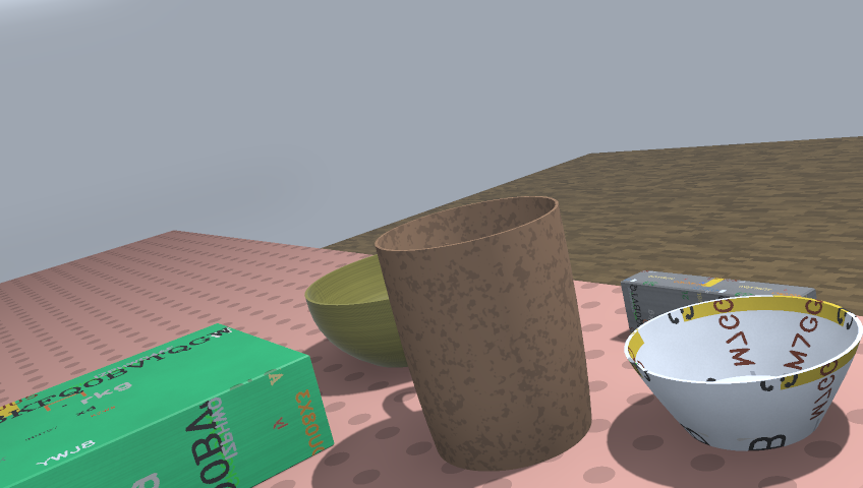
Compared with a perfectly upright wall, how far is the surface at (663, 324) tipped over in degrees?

21

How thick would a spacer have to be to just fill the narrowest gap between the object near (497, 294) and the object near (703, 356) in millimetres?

20

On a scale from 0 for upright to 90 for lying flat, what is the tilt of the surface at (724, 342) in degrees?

27

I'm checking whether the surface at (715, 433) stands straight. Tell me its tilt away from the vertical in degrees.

29

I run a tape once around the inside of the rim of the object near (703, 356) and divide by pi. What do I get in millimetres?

93

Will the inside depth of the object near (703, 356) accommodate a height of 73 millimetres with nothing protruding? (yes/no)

no

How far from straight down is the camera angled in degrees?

78

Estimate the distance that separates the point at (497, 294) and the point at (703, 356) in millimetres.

119

